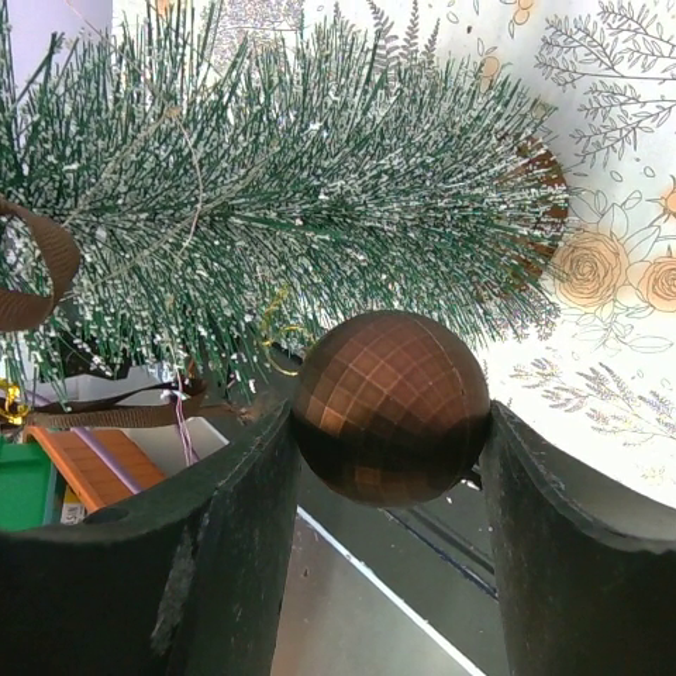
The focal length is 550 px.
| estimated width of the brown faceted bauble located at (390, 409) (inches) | 1.8 |
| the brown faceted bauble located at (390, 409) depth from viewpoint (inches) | 4.7 |
